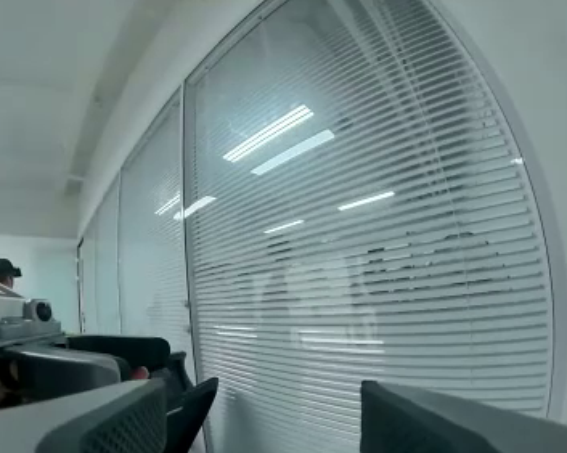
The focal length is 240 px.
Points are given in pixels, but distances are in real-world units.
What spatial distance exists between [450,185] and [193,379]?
1.159 meters

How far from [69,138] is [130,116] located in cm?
183.0

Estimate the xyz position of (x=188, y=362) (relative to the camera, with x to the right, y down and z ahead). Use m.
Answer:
(-0.424, 0.610, 0.934)

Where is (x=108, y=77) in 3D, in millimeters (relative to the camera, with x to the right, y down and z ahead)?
(-1875, -1735, 2133)

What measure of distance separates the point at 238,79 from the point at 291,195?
0.628 meters

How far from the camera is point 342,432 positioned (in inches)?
19.34

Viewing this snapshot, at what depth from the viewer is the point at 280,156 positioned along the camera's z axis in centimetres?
76.7

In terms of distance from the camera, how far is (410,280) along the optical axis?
1.635ft

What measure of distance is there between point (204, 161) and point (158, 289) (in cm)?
74.1

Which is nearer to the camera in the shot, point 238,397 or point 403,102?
point 403,102

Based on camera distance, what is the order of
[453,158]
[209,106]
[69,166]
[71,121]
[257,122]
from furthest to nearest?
1. [69,166]
2. [71,121]
3. [209,106]
4. [257,122]
5. [453,158]

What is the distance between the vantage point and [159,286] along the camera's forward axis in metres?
1.183

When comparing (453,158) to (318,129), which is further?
(318,129)

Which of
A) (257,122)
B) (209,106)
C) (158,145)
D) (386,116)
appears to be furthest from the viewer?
(158,145)

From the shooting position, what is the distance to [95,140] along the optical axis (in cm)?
290.7

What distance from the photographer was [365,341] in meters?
0.526

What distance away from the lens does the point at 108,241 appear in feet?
6.759

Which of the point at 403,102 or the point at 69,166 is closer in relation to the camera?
the point at 403,102

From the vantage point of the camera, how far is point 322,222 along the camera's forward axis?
0.646 m

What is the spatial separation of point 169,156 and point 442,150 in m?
1.280

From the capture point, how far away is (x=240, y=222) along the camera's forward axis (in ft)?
2.758

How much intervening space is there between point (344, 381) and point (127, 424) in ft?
2.036

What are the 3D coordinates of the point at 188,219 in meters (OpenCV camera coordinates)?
(-0.429, -0.040, 1.055)
